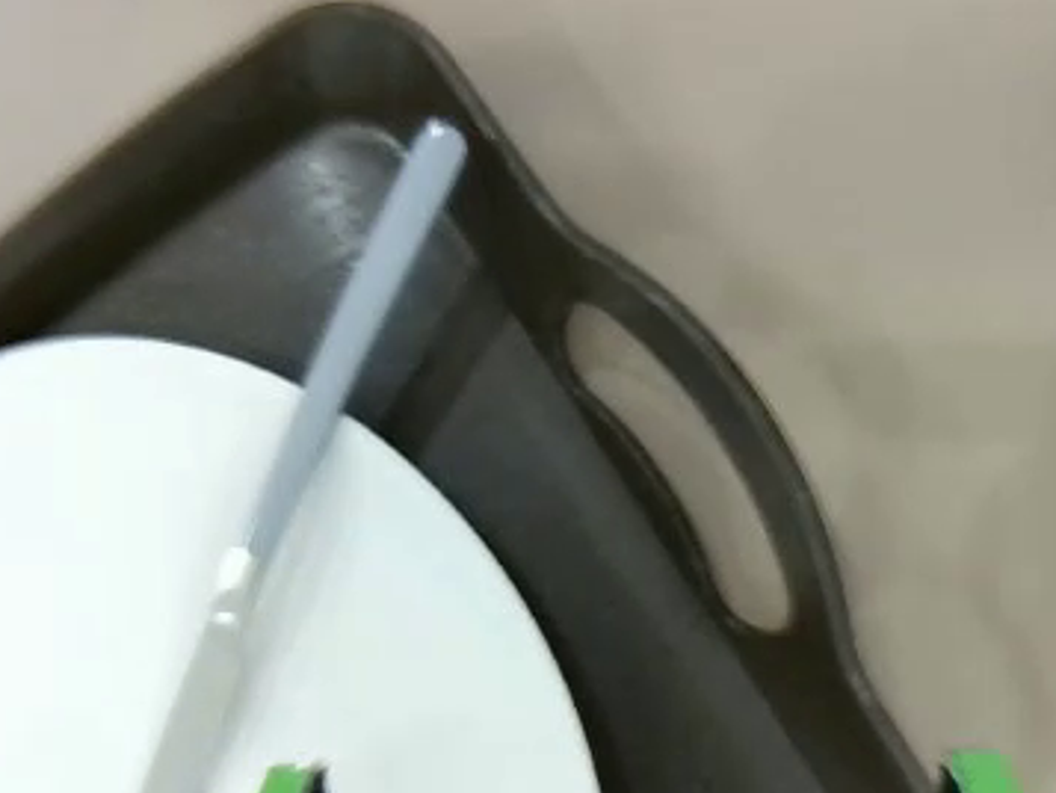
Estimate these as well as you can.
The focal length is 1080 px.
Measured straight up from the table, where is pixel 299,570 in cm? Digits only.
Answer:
2.0
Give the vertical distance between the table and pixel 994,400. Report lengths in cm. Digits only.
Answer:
0.0
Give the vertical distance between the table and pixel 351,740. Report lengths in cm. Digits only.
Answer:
1.8
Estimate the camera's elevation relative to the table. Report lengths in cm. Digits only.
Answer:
25.1
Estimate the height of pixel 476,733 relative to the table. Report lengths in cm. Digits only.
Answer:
2.4
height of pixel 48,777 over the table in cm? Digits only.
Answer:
1.5
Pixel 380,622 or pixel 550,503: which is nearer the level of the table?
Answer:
pixel 550,503
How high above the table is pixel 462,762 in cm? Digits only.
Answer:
2.3
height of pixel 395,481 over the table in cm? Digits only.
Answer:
2.7
